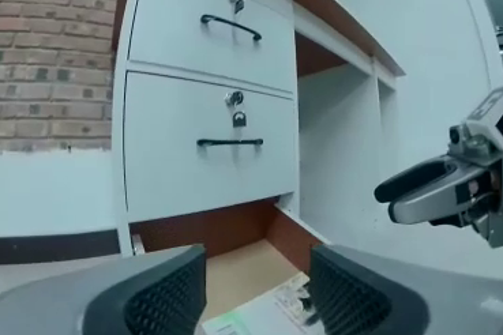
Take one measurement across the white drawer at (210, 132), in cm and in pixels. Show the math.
Actual span ≈ 18.2 cm
Edge pixels: (210, 85), (210, 209)
Span in the image = 209 − 85 = 124 px
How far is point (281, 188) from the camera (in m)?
0.382
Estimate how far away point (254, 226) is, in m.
0.427
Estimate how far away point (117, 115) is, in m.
0.210
